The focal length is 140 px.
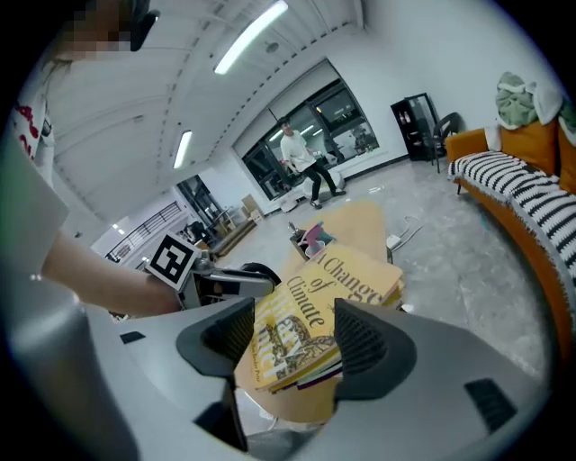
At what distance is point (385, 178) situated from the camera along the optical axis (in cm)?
185.6

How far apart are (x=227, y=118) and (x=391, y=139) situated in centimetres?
367.8

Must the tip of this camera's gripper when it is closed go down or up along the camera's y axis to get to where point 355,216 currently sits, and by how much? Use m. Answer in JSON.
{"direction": "up", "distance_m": 0.135}

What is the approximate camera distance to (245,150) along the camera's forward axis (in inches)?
141.62

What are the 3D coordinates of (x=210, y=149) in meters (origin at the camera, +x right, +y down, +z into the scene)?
(-2.527, -2.569, 3.340)

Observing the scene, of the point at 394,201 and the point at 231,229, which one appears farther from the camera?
the point at 231,229

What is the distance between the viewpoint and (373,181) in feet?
6.705

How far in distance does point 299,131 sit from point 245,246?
313.8 cm

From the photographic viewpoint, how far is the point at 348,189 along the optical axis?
236.4cm

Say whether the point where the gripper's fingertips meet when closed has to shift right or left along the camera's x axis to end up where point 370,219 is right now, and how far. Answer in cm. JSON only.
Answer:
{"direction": "right", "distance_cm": 34.9}

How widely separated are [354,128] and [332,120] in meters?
0.500

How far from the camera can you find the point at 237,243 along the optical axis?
3893mm

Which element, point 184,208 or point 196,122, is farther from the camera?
point 184,208

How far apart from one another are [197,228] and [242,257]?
3186 millimetres

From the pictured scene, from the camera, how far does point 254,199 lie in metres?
4.382

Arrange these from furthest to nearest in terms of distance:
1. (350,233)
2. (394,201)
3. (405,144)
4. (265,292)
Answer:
(405,144), (394,201), (350,233), (265,292)

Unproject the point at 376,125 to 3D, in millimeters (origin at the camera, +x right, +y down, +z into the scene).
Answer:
(1580, -2036, 1898)

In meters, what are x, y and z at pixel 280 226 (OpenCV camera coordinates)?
(-0.273, -0.145, 2.901)

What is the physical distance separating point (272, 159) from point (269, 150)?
0.874 feet

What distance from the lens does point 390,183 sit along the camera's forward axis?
5.407ft

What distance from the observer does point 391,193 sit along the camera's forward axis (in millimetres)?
1429

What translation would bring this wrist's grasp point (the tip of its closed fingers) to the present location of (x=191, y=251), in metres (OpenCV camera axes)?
(-0.131, -0.028, 0.050)

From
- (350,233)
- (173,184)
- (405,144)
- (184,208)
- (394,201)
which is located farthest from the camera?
(184,208)

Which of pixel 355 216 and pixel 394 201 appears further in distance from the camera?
pixel 394 201

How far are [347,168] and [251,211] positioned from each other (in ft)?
11.307

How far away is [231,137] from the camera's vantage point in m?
3.172

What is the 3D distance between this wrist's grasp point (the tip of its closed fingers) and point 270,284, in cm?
9.8
